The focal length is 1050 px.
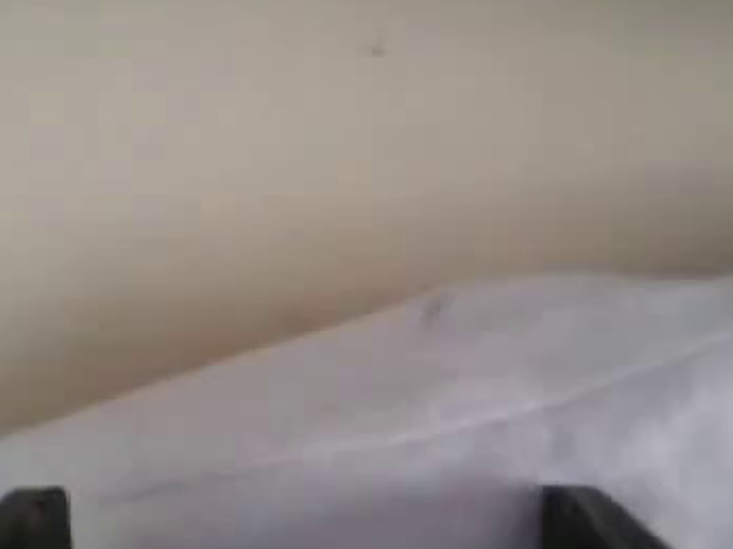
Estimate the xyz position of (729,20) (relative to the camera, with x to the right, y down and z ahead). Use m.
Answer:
(0.063, -0.044, 0.188)

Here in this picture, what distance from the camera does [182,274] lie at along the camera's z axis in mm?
169

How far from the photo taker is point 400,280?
0.573 feet

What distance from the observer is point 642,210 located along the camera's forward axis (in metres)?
0.18

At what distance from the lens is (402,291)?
0.573 ft

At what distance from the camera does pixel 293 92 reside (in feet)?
0.58

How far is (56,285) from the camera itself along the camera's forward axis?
6.55 inches

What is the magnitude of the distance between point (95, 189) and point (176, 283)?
2.0 centimetres

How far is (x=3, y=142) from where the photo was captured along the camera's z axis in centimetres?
16.8

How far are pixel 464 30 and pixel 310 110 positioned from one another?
0.03 meters

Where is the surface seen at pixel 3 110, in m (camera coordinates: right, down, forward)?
(-0.059, -0.027, 0.168)

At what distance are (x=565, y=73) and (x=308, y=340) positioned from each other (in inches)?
2.52

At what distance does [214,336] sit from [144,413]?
1.8cm

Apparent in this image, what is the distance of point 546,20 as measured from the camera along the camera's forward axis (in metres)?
0.18

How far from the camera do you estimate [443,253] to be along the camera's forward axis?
0.18 meters

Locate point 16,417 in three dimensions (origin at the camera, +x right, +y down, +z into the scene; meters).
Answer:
(-0.055, 0.023, 0.163)

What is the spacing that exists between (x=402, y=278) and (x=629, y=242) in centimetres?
3.9
